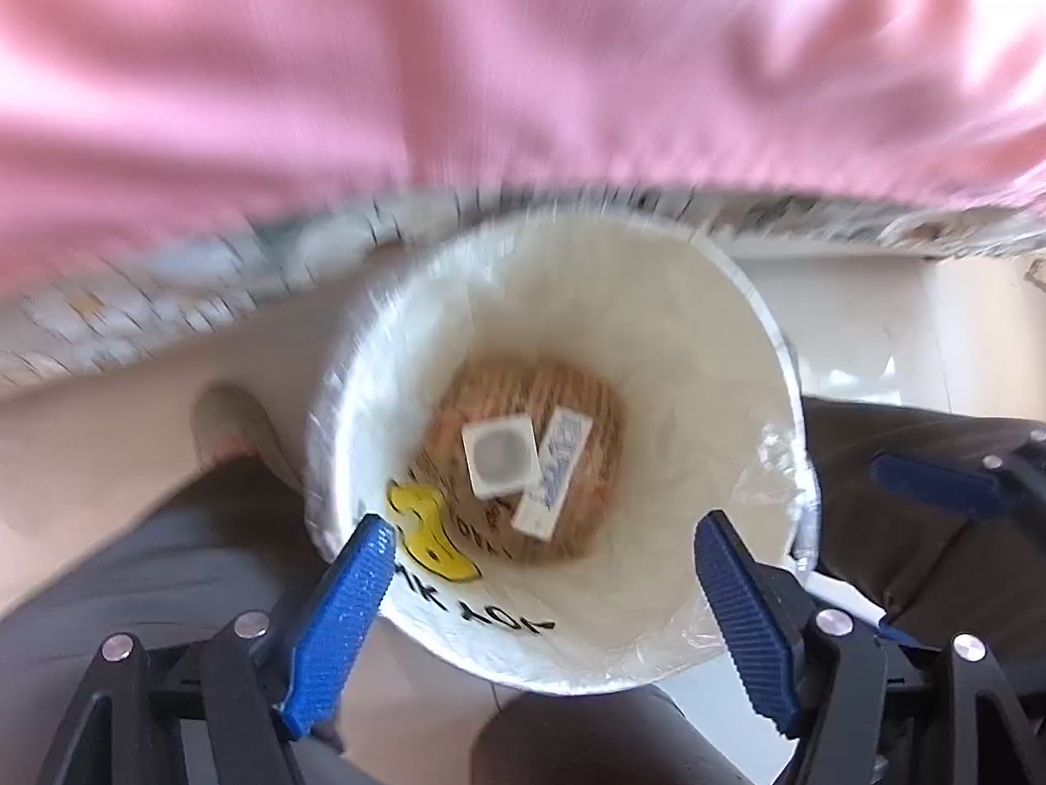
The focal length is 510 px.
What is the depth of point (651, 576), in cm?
32.3
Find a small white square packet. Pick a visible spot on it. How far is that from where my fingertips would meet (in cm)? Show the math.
Where the fingertips would meet: pixel (548, 525), depth ≈ 13.1 cm
Small white square packet: pixel (498, 455), depth ≈ 44.6 cm
Forward = object depth - fingertip depth = 44.6 - 13.1 = 31.5 cm
Right of the fingertips ≈ -4.5 cm
Down from the fingertips ≈ 2.0 cm
Straight-line distance = √(forward² + right² + down²) = √(31.5² + (-4.5)² + 2.0²) = 31.9 cm
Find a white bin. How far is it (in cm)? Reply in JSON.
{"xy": [709, 356], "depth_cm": 30.3}
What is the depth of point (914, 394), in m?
0.648
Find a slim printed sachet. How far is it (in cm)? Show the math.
Pixel: (555, 476)
Edges: (529, 537), (575, 411)
Span in the image = √((575 - 529)² + (537 - 411)²) = 134 px
Actual span ≈ 12.3 cm
Distance from the camera = focal length · actual span / span in the image = 510 · 12.3 / 134 = 46.8 cm
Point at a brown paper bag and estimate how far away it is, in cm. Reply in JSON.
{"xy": [593, 406], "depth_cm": 48.3}
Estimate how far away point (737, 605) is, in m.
0.090
